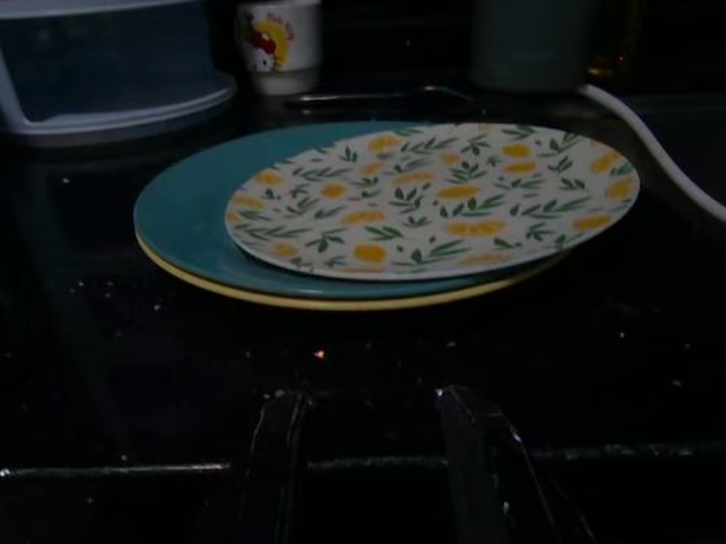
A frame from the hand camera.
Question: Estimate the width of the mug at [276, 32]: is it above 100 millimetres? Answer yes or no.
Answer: No

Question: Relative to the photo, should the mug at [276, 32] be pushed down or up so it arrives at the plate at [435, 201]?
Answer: Down

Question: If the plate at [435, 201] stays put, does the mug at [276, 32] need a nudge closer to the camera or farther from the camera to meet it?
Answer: Closer

